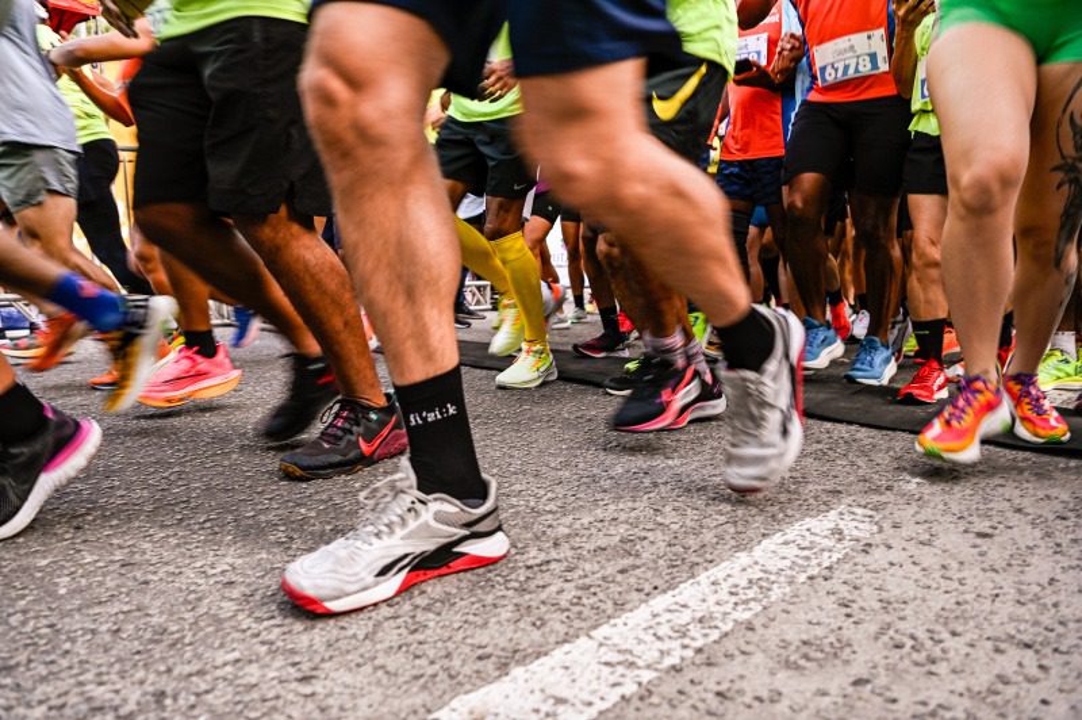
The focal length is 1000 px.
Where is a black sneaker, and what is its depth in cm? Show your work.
Location: (349, 441)
Edges: (283, 471), (401, 417)
Size in pixels = sqrt((401 - 283)^2 + (471 - 417)^2) = 130 px
Physical size: about 24.2 cm
Depth = focal length * physical size / size in pixels = 1000 * 24.2 / 130 = 186.2 cm
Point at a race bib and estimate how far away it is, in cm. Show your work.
Location: (851, 57)
Edges: (816, 69), (886, 46)
Size in pixels = sqrt((886 - 816)^2 + (69 - 46)^2) = 74 px
Physical size: about 20.4 cm
Depth = focal length * physical size / size in pixels = 1000 * 20.4 / 74 = 275.7 cm
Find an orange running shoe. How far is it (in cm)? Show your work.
Location: (191, 379)
Edges: (139, 394), (234, 367)
Size in pixels = sqrt((234 - 139)^2 + (394 - 367)^2) = 99 px
Physical size: about 25.4 cm
Depth = focal length * physical size / size in pixels = 1000 * 25.4 / 99 = 256.6 cm
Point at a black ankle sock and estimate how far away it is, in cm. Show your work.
Location: (441, 437)
Edges: (425, 380), (460, 500)
Size in pixels = sqrt((460 - 425)^2 + (500 - 380)^2) = 125 px
Physical size: about 17.8 cm
Depth = focal length * physical size / size in pixels = 1000 * 17.8 / 125 = 142.4 cm
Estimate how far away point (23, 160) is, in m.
2.794
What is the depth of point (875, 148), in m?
2.751
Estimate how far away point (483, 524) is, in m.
1.443
